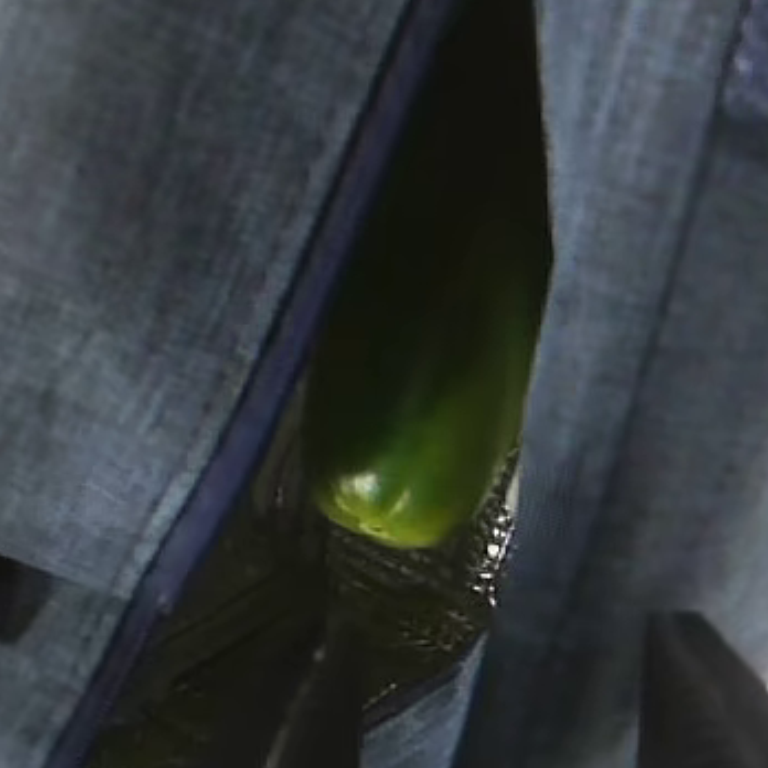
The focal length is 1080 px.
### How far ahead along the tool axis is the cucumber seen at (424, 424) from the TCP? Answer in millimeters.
99

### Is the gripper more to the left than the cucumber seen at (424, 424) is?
No

